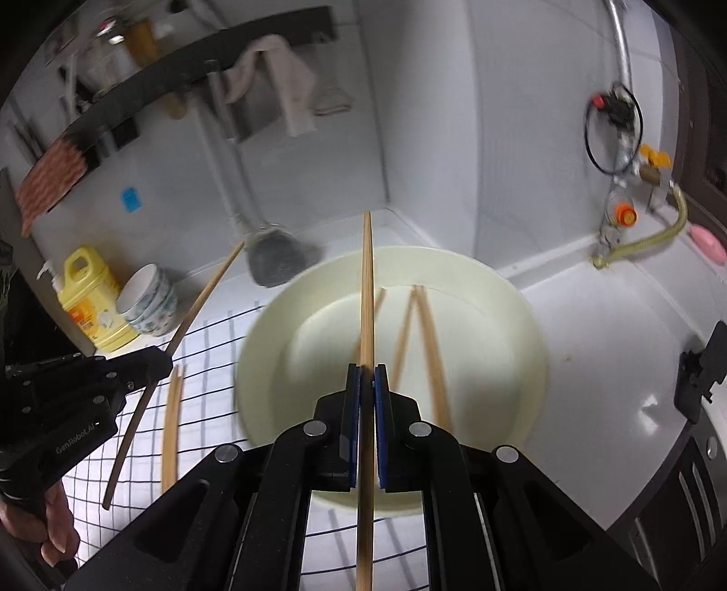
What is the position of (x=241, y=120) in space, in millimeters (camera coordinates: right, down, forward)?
(-170, -262, 292)

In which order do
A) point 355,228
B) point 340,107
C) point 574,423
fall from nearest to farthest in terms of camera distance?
point 574,423 < point 340,107 < point 355,228

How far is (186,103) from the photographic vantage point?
272 mm

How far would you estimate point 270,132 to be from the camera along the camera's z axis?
36.0cm

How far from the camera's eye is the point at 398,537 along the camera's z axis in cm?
18.1

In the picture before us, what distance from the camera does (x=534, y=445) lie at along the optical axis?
214mm

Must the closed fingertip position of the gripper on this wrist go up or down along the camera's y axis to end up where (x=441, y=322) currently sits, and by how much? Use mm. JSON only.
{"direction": "up", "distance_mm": 23}

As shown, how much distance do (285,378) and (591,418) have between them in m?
0.345

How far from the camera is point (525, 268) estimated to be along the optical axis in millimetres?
335

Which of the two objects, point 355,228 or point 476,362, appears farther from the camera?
point 355,228

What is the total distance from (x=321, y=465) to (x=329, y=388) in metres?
0.215

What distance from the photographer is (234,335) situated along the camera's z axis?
0.375 metres

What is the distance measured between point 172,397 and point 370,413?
35.5 cm

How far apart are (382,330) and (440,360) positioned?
75mm

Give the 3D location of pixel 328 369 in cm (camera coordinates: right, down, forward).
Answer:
(-3.9, 6.4, 29.3)

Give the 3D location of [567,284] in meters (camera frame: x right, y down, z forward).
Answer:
(0.316, -0.041, 0.352)

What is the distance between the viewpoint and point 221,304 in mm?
448

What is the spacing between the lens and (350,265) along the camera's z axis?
34.5cm

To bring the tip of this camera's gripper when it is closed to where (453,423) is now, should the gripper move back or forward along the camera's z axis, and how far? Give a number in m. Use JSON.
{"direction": "forward", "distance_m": 0.099}

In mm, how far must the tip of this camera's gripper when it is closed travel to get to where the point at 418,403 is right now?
140

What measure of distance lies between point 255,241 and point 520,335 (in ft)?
1.263

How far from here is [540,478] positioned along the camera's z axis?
51 millimetres

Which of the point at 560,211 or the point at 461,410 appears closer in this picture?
the point at 461,410

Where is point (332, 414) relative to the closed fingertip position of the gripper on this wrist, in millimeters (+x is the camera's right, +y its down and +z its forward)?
(-12, -2, -42)

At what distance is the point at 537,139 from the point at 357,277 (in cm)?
28.1

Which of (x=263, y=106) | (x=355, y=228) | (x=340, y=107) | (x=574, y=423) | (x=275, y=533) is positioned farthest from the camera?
(x=355, y=228)

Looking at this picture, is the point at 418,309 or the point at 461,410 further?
the point at 418,309
